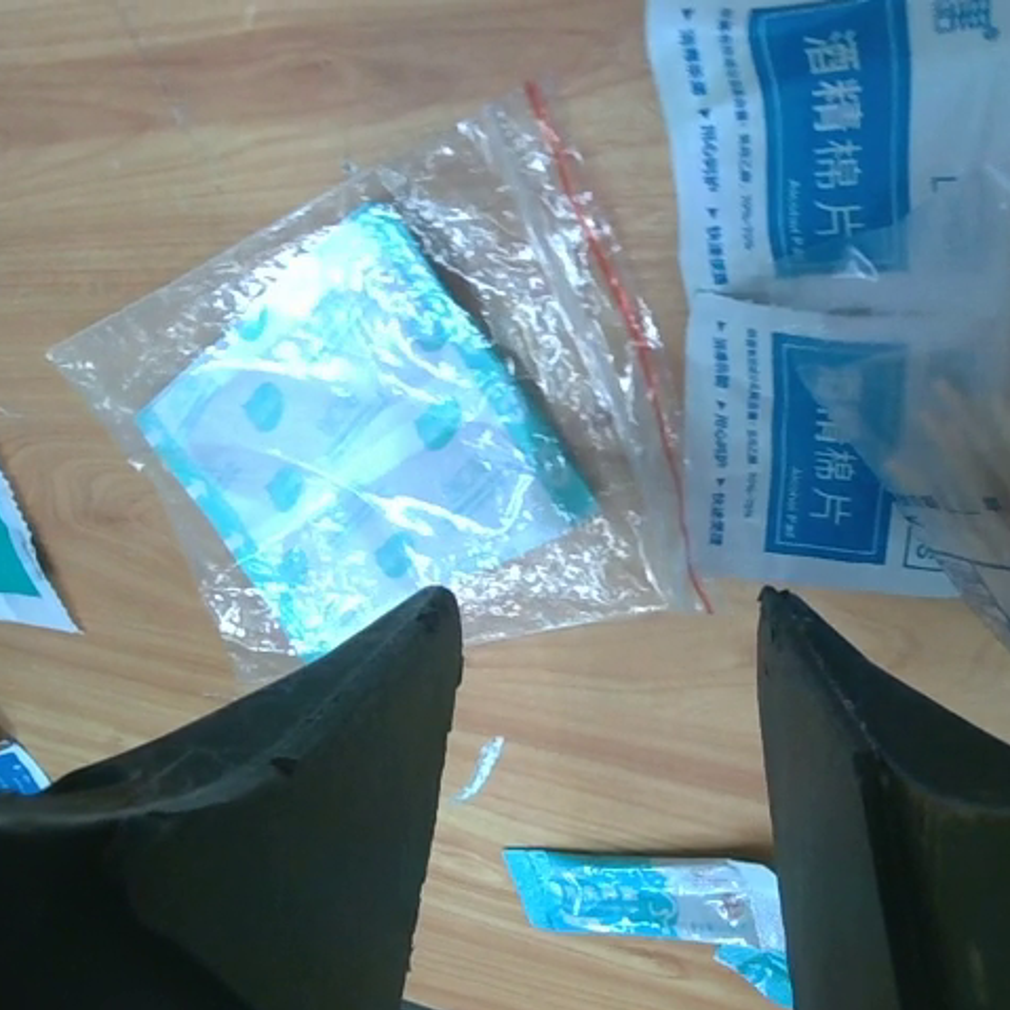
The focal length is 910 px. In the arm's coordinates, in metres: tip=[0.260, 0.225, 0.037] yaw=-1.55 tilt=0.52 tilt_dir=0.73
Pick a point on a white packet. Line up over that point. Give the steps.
White packet: at (838, 104)
Spot straight below the gripper: (645, 544)
Gap right in the picture ~ 0.029 m
Gap up in the picture ~ 0.075 m
Picture right, in the arm's axes = (cos(yaw), sin(yaw)) = (cos(-1.55), sin(-1.55)) = (0.021, -1.000)
Picture up, in the arm's axes = (-sin(yaw), cos(yaw)) = (1.000, 0.021)
Move = gap right * picture right + gap up * picture up = 0.029 * (0.021, -1.000) + 0.075 * (1.000, 0.021) = (0.076, -0.027) m
New position = tip + move = (0.260, 0.225) + (0.076, -0.027) = (0.336, 0.198) m
Length of the move = sqrt(0.076**2 + (-0.027)**2) = 0.081 m
Lined up to begin with (within 0.02 m)? 0.081 >= 0.02, so no
